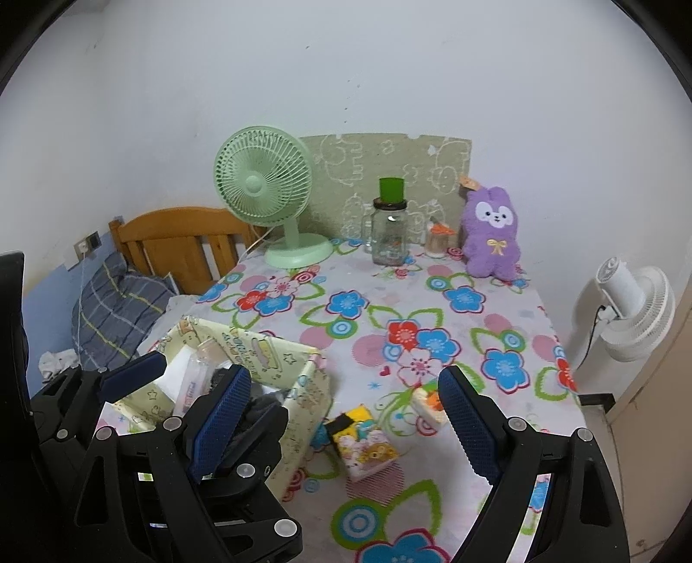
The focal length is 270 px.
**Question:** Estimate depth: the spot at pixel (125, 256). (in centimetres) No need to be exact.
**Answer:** 100 centimetres.

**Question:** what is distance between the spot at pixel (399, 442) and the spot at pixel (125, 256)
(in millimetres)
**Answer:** 1430 millimetres.

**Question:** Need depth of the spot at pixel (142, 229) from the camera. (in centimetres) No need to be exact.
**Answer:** 87 centimetres.

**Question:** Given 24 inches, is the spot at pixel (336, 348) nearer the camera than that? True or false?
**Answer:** True.

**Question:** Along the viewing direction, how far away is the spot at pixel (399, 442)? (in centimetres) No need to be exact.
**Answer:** 26 centimetres.

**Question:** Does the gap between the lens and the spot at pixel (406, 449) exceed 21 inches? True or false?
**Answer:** False.

